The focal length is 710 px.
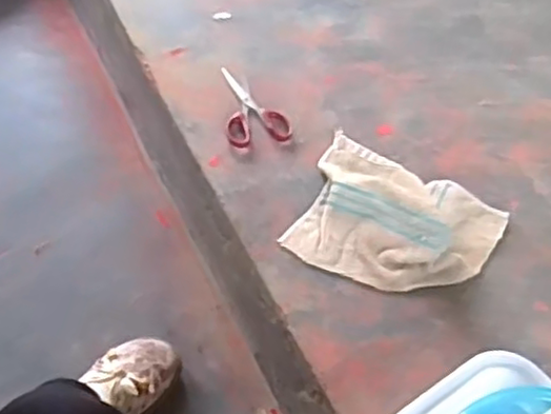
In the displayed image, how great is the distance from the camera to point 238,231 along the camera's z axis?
0.846m

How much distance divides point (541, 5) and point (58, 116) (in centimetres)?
82.9

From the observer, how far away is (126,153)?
111.0 cm

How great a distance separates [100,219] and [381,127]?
42.2 cm

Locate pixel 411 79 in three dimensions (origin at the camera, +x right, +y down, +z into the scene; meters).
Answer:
(0.195, -0.181, 1.028)

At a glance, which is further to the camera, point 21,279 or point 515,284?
point 21,279

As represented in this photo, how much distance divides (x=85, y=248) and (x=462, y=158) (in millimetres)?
535

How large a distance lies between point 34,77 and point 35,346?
1.741 ft

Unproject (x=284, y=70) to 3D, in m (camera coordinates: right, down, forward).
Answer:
(0.013, -0.194, 1.028)

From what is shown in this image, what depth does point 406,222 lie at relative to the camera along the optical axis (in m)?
0.836

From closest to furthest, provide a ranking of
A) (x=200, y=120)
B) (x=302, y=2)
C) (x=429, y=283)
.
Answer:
1. (x=429, y=283)
2. (x=200, y=120)
3. (x=302, y=2)

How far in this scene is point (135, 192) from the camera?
106.0 centimetres

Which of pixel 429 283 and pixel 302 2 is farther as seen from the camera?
pixel 302 2

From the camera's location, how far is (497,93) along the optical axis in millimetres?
1027

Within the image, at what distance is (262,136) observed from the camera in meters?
0.934

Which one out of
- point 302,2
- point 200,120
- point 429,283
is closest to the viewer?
point 429,283

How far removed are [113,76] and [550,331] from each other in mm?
769

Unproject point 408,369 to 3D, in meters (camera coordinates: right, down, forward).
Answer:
(0.144, 0.176, 0.763)

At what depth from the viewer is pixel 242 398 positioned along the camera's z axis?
0.907 metres

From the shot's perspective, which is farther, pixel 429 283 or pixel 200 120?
pixel 200 120

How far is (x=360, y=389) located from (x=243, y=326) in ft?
0.741

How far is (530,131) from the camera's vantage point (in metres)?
0.994

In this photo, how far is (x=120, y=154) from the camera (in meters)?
1.108
